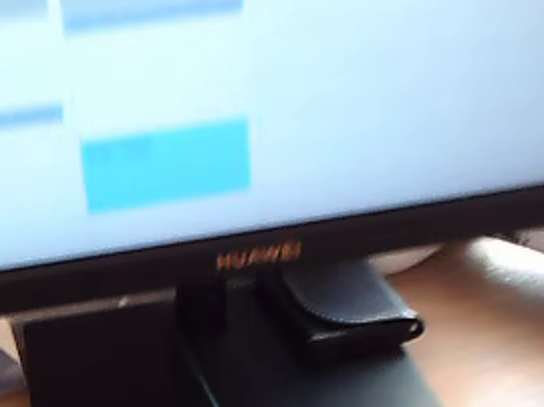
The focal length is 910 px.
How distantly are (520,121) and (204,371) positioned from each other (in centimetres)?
18.9

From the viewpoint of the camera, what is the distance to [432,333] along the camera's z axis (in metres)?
0.463

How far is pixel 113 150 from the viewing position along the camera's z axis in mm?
270

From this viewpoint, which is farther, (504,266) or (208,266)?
(504,266)

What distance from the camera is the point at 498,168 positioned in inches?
12.47

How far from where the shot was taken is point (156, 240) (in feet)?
0.949

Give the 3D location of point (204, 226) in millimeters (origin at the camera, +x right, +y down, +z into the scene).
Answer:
(-22, 7, 292)

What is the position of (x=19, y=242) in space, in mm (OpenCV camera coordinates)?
(-78, 12, 275)

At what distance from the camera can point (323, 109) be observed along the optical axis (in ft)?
0.943

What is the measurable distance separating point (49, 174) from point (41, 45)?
0.130 feet

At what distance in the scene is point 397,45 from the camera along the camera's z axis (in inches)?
11.27

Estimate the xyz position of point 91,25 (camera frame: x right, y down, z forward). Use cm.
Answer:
(-5.0, -5.0, 25.2)

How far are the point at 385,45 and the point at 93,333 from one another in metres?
0.234

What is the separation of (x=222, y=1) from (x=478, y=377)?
245 millimetres

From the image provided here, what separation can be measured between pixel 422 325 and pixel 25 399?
0.625 feet

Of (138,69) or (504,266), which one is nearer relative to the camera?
(138,69)

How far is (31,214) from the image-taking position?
271 millimetres

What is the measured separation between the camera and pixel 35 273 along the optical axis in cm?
27.8

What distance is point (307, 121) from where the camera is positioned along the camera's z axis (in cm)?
28.7

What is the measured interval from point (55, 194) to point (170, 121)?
41 millimetres
